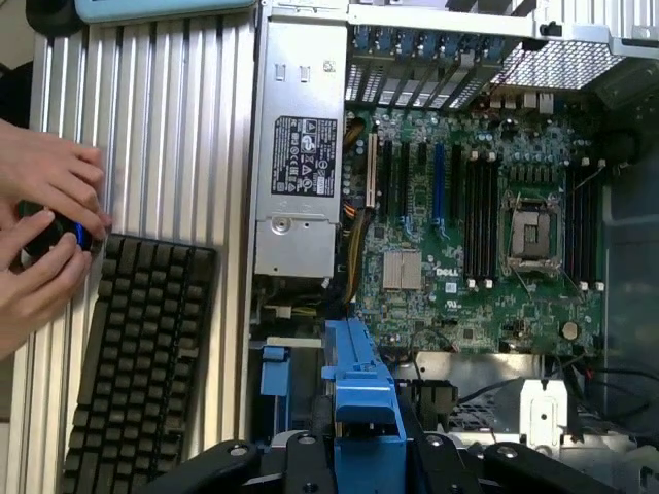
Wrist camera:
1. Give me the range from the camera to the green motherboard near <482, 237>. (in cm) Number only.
48.0
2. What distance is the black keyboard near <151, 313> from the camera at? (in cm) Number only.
44.5
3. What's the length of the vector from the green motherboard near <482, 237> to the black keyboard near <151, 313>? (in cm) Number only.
38.9
